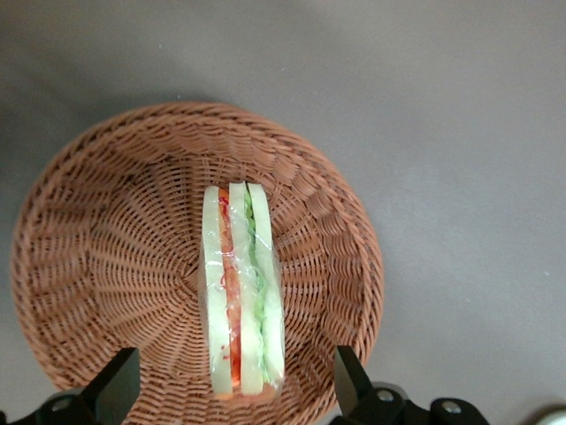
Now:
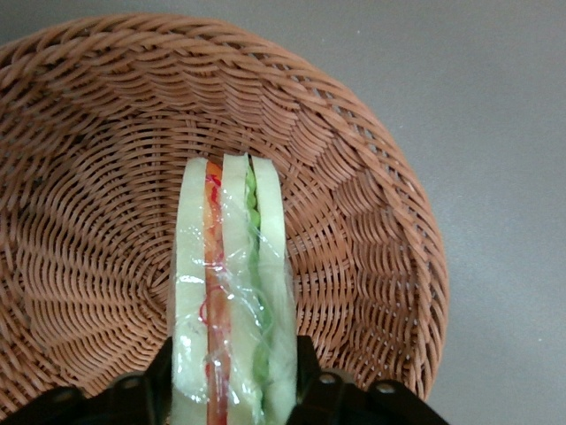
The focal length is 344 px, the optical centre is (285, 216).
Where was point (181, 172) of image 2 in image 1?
[201, 196]
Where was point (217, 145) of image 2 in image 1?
[224, 176]
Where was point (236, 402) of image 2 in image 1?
[245, 329]
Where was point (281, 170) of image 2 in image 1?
[269, 190]
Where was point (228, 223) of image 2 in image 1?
[235, 227]
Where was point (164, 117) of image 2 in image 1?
[187, 159]
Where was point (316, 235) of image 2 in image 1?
[296, 233]
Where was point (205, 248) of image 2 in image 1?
[221, 244]
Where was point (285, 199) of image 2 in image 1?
[272, 210]
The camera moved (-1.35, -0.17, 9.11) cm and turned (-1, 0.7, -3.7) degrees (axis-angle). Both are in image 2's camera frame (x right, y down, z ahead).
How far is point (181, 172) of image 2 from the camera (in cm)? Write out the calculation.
In image 1: (201, 196)
Lens distortion: small
With the camera's turn undone = (201, 196) rotated by (1, -0.7, 3.7) degrees = (198, 184)
Disparity in x = 198 − 181 = 17 px
Pixels from centre = 198 − 285 = -87 px
Depth = (focal length × move right − pixels from centre × move ahead) ÷ disparity = (344 × (-1.35) − (-87) × 9.11) ÷ 17 = (-464.4 − (-792.57)) ÷ 17 = 328.17 ÷ 17 = 19.3 cm
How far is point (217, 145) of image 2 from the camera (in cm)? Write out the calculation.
In image 1: (224, 176)
Lens distortion: small
With the camera's turn undone = (224, 176) rotated by (1, -0.7, 3.7) degrees = (222, 166)
Disparity in y = 166 − 145 = 21 px
Pixels from centre = 166 − 216 = -50 px
Depth = (focal length × move down − pixels from centre × move ahead) ÷ disparity = (344 × (-0.17) − (-50) × 9.11) ÷ 21 = (-58.48 − (-455.5)) ÷ 21 = 397.02 ÷ 21 = 18.9 cm
